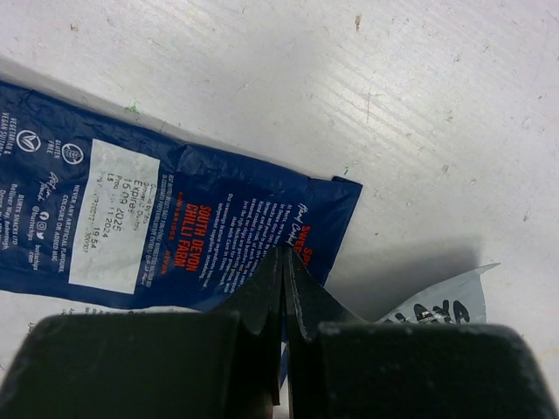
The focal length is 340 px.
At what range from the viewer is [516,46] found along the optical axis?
12.4 centimetres

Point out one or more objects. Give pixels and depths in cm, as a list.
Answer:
- blue-and-white packet [175,223]: 13.5 cm

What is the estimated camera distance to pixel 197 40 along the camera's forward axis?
0.401 ft

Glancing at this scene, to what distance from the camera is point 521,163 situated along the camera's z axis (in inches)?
5.47

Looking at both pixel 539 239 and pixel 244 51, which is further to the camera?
pixel 539 239

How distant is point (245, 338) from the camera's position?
0.137ft

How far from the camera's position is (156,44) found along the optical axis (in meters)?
0.123

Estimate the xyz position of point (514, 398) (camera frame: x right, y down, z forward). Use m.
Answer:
(0.020, 0.016, 0.029)

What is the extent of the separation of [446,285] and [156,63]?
0.150 metres

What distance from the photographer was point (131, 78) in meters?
0.126

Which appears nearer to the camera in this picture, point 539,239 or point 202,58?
point 202,58

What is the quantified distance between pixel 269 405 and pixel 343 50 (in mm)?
116

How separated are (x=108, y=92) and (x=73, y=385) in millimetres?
125

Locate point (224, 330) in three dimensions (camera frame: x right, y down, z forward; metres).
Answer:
(-0.006, 0.012, 0.035)

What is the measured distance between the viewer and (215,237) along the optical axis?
141 millimetres

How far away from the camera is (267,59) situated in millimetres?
125

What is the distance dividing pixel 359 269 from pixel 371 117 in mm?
66
